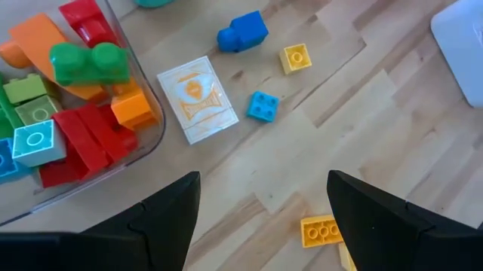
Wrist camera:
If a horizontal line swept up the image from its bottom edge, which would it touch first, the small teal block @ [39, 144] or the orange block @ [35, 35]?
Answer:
The small teal block.
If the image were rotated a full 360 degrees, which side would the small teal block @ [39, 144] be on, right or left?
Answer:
Left.
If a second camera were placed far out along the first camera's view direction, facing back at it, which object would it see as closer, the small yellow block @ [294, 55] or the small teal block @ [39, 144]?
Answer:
The small yellow block.
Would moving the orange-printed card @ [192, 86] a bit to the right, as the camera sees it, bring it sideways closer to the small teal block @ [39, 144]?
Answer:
No.
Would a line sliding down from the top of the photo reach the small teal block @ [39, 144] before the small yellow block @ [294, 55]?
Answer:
No.
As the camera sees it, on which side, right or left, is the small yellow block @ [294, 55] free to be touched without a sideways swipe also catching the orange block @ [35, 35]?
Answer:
Right.
